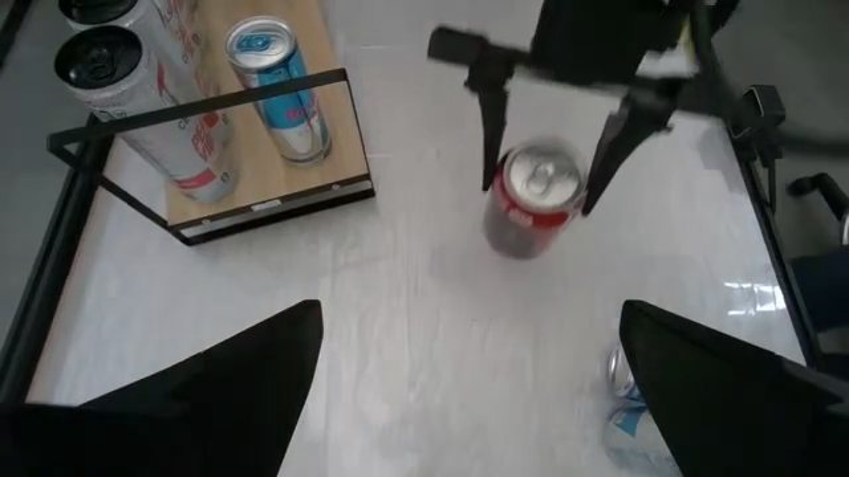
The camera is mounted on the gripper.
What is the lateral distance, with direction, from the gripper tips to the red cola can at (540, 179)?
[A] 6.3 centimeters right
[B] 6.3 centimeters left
[A]
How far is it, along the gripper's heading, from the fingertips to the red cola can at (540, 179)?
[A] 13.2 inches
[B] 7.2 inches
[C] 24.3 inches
[B]
